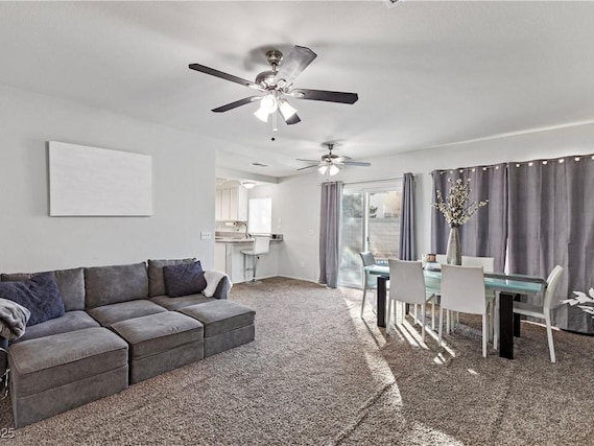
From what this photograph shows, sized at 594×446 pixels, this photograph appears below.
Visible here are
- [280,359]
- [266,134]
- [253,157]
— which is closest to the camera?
[280,359]

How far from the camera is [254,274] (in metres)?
6.80

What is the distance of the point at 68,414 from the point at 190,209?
8.94 ft

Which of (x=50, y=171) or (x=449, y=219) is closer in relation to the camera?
(x=50, y=171)

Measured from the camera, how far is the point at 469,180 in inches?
183

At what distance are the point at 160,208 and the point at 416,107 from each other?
329cm

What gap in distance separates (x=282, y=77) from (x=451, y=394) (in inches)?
105

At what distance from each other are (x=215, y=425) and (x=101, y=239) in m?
2.55

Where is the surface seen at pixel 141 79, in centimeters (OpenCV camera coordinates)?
(-140, -128, 284)

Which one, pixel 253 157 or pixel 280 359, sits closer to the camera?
pixel 280 359

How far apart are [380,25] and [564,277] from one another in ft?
12.8

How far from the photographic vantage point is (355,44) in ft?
7.46

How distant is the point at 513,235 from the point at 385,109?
253 centimetres

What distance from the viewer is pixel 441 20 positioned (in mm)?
2018

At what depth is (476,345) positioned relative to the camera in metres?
3.43

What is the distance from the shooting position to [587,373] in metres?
2.83

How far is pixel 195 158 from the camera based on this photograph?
4493 mm

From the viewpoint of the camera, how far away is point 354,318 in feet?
14.4

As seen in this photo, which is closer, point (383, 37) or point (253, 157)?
point (383, 37)

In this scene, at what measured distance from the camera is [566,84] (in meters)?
2.90

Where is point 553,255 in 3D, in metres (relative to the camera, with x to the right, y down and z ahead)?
(3.22, 0.41, 4.08)

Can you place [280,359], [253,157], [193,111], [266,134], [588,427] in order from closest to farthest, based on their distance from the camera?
[588,427] < [280,359] < [193,111] < [266,134] < [253,157]

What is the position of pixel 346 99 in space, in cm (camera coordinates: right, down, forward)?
(36, -90, 235)
